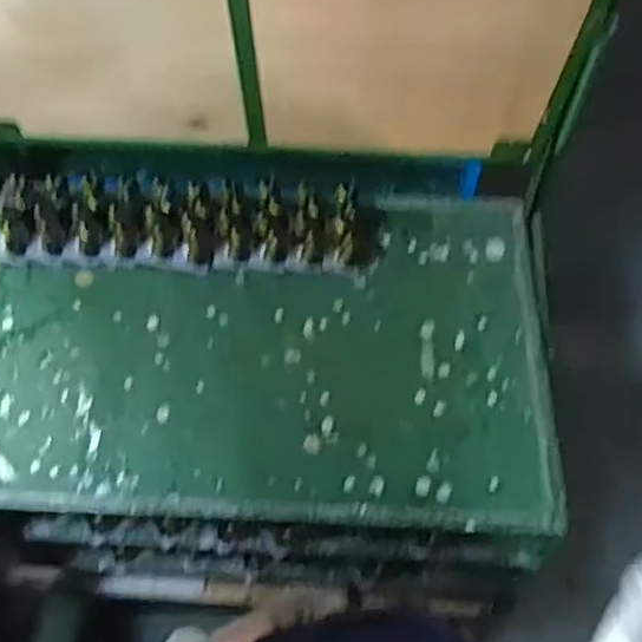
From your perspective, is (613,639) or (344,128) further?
(344,128)

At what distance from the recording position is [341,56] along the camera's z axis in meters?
1.07

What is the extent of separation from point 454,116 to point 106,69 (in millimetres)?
499

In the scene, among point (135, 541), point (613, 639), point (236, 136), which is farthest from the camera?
point (236, 136)

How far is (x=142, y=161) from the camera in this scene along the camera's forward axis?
4.840 feet

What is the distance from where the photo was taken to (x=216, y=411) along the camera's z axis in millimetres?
1052

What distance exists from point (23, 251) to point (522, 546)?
85.0cm

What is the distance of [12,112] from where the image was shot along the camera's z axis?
113.1cm

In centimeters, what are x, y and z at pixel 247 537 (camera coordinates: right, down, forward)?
(-10.0, 29.2, 103.9)

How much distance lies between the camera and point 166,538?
1.05 meters

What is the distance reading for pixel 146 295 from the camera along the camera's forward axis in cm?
115.0

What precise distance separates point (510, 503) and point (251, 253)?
1.699 feet

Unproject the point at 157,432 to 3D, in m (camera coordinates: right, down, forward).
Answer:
(-0.219, 0.149, 1.030)

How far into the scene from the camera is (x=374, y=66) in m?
1.08

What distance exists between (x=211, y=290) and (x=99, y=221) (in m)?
0.21

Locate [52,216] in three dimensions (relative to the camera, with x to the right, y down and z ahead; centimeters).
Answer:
(-41.2, -16.0, 118.1)

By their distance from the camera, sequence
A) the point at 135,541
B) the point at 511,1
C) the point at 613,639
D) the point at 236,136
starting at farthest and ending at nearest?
the point at 236,136
the point at 135,541
the point at 511,1
the point at 613,639

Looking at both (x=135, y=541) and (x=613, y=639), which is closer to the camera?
(x=613, y=639)

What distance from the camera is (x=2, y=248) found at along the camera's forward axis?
119.3 centimetres

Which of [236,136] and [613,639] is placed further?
[236,136]

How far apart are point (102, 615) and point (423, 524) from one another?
677mm

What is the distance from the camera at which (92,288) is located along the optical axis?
3.822 ft

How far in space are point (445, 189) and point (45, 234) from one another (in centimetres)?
68.7
